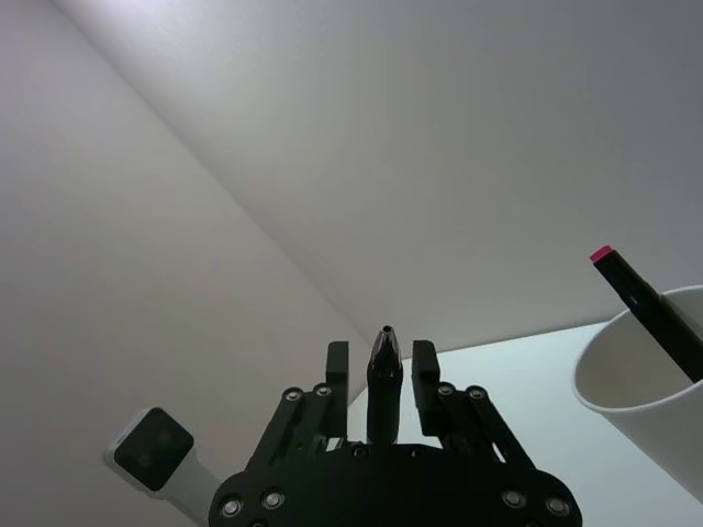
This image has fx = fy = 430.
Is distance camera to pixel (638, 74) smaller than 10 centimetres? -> no
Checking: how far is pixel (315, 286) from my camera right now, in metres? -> I'd say 1.024 metres.
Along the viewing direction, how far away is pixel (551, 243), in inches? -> The camera is 18.4 inches from pixel (551, 243).
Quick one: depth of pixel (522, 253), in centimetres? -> 50.8 centimetres from the camera.
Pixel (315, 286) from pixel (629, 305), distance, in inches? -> roughly 32.3 inches
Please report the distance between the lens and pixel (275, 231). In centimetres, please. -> About 96.8 centimetres.
